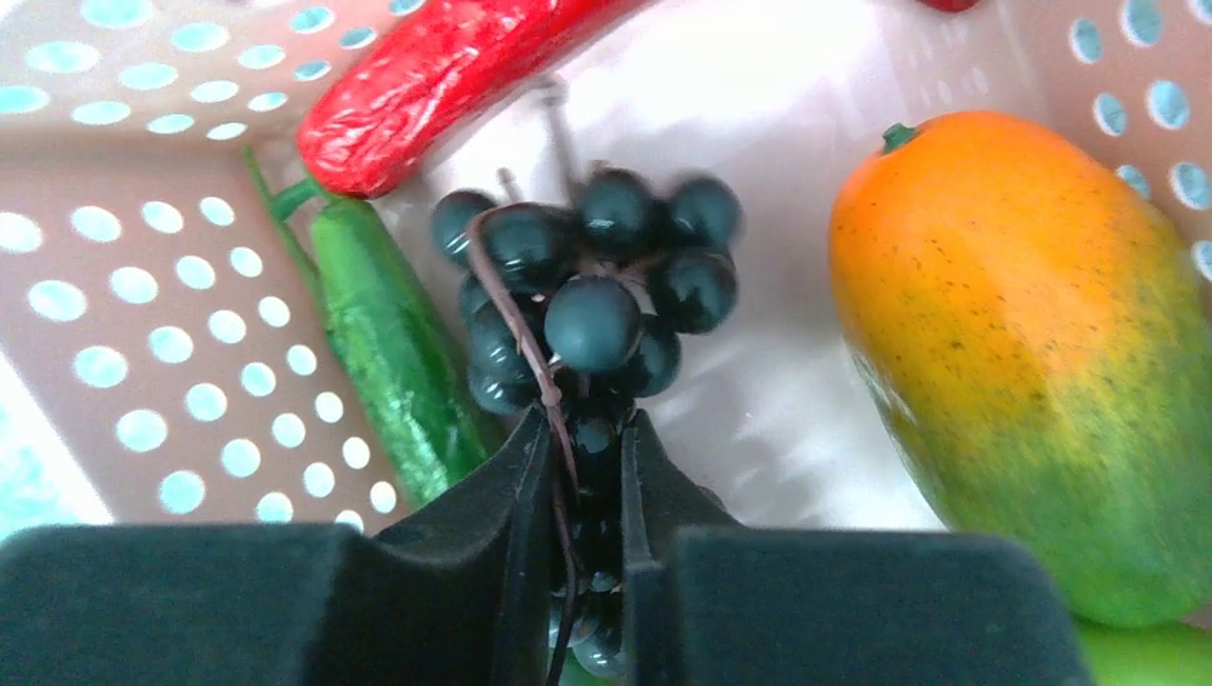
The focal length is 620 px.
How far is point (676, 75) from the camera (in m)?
0.151
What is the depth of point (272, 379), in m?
0.155
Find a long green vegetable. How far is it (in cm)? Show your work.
Position in the image: (398, 350)
Opposite edges: (326, 331), (421, 283)
Size in the image = √((421 - 326)² + (331 - 283)²) = 106 px
Actual size ≈ 2.8 cm
Distance = focal length × actual size / size in the image = 620 × 2.8 / 106 = 16.4 cm
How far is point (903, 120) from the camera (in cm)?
14.5
